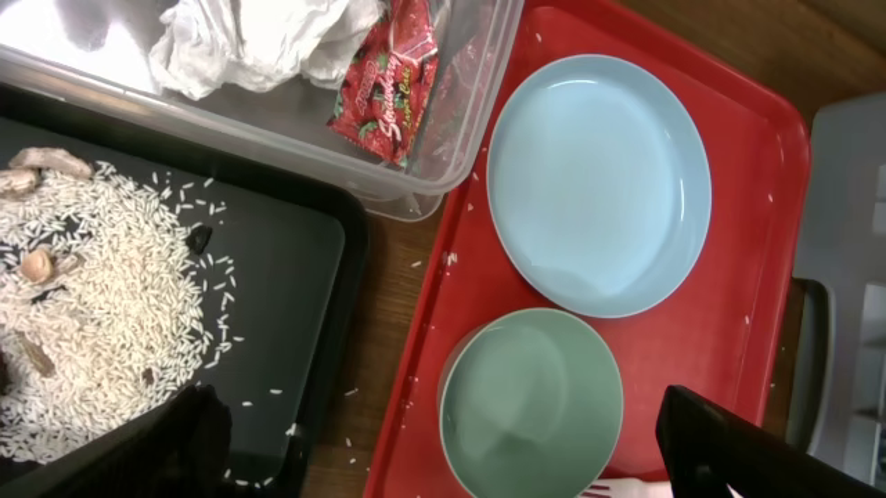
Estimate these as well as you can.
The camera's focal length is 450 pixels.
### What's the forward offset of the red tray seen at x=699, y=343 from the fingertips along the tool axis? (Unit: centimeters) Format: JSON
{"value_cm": 21.7}

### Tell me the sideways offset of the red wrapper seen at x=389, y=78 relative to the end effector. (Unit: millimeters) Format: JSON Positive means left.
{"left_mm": 33}

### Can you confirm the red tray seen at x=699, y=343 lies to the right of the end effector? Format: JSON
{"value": true}

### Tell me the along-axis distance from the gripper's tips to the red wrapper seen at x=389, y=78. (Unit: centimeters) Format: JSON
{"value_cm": 22.1}

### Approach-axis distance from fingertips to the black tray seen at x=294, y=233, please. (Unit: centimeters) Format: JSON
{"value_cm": 17.4}

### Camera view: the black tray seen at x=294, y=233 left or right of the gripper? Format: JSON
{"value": "left"}

